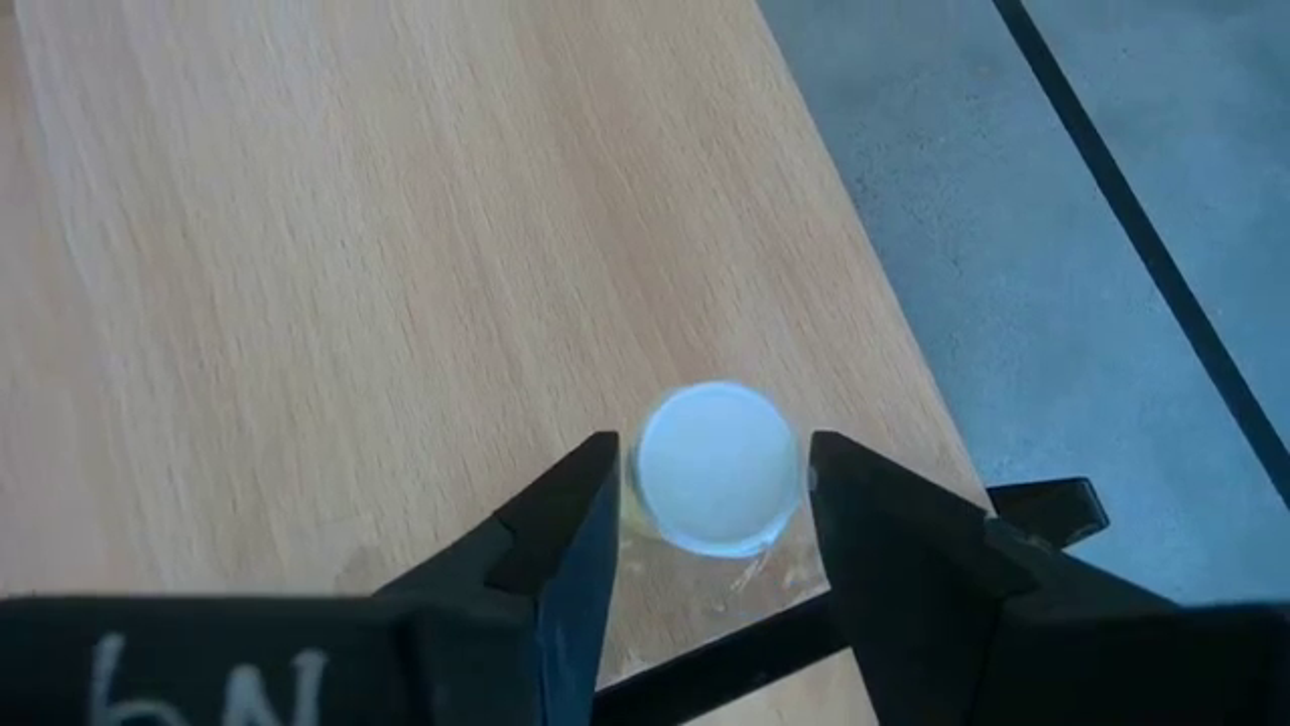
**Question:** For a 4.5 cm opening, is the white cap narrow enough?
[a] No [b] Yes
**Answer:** [b] Yes

